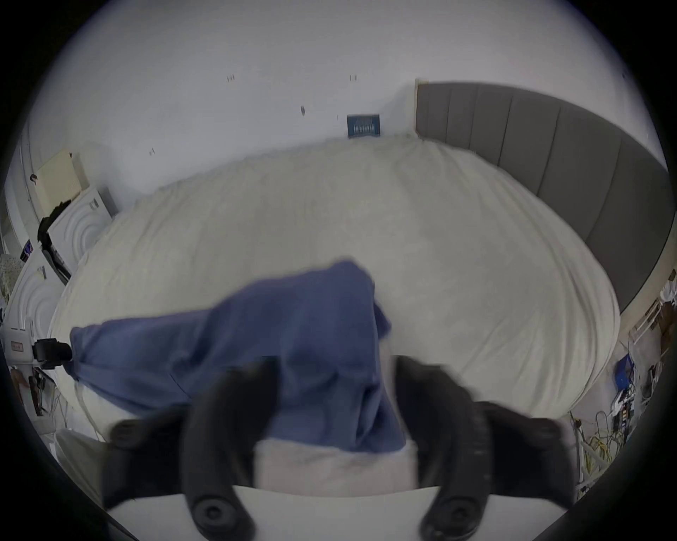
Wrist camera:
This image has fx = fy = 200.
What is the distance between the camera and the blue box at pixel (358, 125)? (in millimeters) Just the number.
890
